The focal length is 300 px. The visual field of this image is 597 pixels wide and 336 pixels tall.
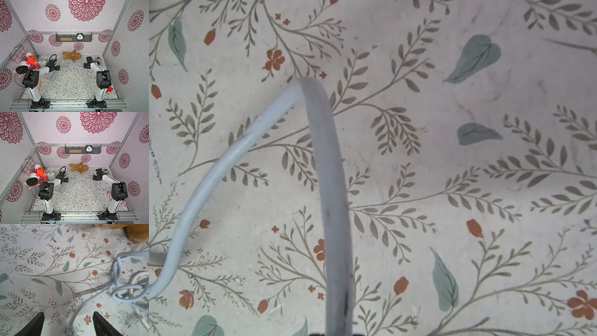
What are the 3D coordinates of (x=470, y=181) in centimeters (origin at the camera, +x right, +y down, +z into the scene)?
(5.3, 0.8, 17.4)

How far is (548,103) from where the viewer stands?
17.5cm

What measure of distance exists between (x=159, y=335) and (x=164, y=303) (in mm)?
20

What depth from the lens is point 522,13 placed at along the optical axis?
0.179m

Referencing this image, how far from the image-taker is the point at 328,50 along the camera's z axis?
7.25 inches

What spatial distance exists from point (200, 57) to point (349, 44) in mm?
101

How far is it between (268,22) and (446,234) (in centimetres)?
16.4

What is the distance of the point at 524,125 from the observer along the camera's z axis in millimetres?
175

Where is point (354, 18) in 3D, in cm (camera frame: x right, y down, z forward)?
(-1.3, -8.4, 18.5)

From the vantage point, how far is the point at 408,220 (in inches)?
6.86

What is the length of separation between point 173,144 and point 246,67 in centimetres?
6.9

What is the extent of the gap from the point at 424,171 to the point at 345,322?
11.3cm

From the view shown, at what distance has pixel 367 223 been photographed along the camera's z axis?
175mm

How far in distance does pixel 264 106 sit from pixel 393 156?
0.282ft

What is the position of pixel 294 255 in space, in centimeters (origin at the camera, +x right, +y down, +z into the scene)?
(-4.9, 5.0, 17.6)

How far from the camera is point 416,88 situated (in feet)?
0.589

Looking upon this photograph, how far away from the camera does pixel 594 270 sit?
0.550 feet

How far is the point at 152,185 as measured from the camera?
18.4 cm
